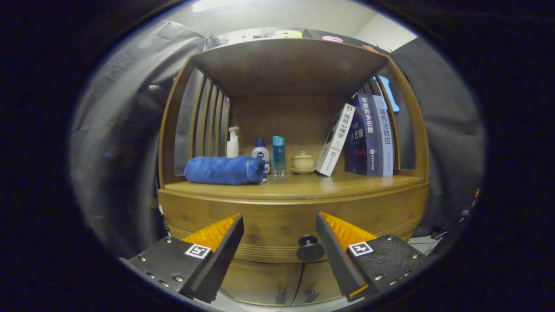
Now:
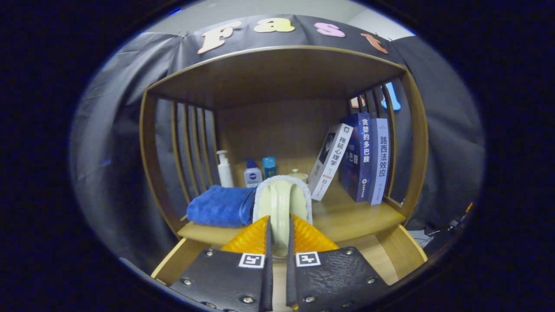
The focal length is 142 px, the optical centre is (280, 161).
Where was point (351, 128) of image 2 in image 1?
[353, 107]
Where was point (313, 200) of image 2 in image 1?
[322, 174]
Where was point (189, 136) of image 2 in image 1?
[208, 107]
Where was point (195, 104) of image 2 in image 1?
[219, 85]
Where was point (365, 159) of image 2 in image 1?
[369, 130]
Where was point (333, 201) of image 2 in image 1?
[343, 176]
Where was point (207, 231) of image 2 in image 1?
[201, 187]
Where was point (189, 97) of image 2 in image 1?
[217, 75]
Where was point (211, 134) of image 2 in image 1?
[225, 117]
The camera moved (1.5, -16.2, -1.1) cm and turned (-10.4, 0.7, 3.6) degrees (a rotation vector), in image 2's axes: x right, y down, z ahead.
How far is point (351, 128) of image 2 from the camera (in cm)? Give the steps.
In image 1: (353, 107)
Lens distortion: too large to triangulate
Depth ≈ 33.6 cm
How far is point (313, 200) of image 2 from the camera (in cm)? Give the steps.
In image 1: (322, 174)
Lens distortion: too large to triangulate
Depth ≈ 40.1 cm
